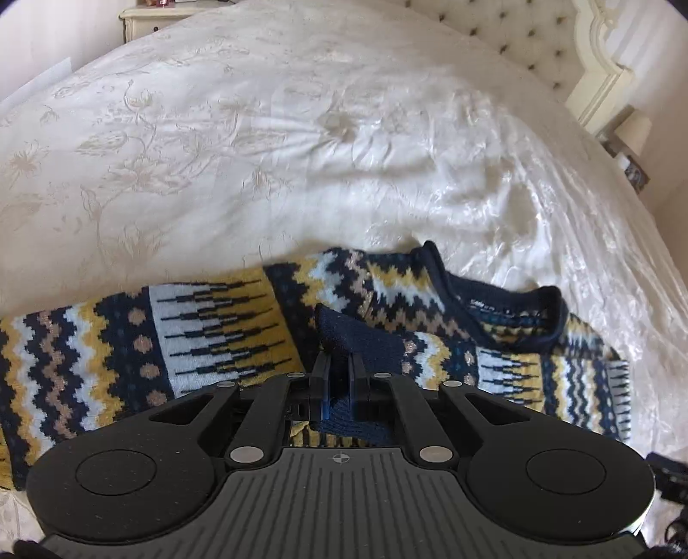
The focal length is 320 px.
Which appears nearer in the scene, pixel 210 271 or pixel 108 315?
pixel 108 315

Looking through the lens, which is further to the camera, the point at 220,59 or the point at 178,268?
the point at 220,59

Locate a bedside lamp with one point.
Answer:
(636, 129)

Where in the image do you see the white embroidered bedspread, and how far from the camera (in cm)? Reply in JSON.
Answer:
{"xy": [258, 129], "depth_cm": 31.6}

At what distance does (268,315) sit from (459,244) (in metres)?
0.208

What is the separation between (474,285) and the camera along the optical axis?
0.287 m

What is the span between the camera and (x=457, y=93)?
0.623 m

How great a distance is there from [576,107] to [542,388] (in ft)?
5.415

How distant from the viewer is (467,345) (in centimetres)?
24.0

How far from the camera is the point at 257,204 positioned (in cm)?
25.6

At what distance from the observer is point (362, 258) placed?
0.249m

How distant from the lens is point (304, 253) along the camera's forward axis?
0.245 meters

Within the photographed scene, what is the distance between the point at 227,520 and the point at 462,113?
70.0 centimetres

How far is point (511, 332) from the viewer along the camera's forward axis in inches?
10.90

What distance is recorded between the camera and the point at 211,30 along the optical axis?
0.456 m

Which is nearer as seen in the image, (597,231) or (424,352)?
(424,352)

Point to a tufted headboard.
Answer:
[537,38]

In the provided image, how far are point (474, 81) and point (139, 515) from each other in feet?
3.442

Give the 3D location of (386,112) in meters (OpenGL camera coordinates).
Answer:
(0.071, 0.266, -0.434)

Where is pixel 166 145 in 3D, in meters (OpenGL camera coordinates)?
(-0.176, 0.142, -0.266)
